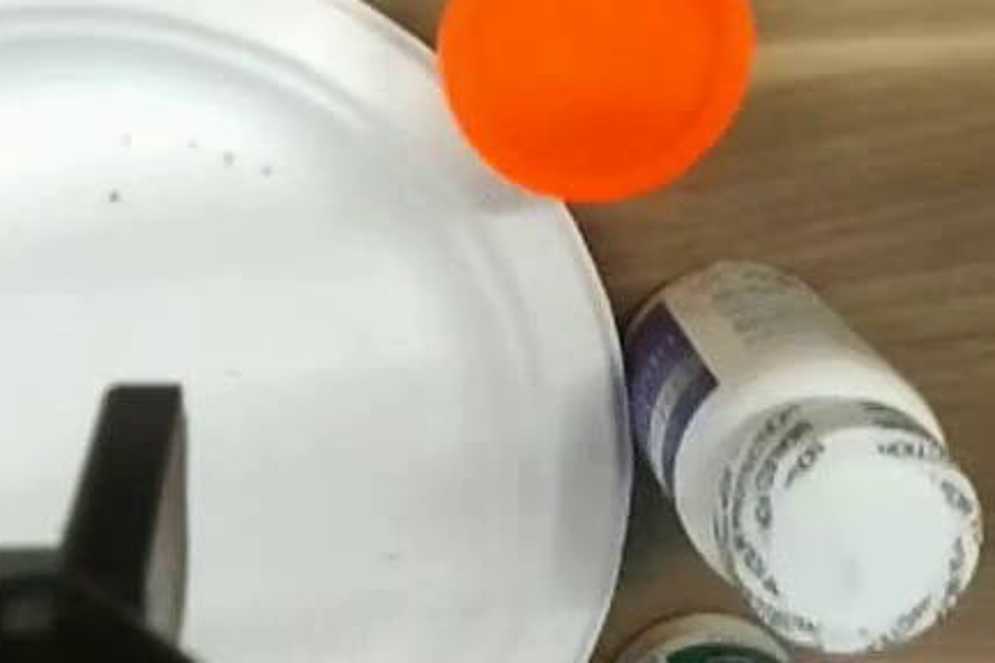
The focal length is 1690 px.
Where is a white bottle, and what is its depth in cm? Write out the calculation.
Position in the image: (802, 463)
Edges: (698, 549), (892, 369)
Apparent span = √((892 - 698)² + (549 - 369)²) = 265 px
Real span ≈ 4.4 cm
Distance from the camera = focal length × real span / apparent span = 1690 × 4.4 / 265 = 28.1 cm
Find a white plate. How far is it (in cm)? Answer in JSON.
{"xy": [54, 164], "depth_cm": 33.0}
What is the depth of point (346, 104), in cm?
31.8
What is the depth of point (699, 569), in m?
0.36
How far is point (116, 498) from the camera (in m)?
0.13
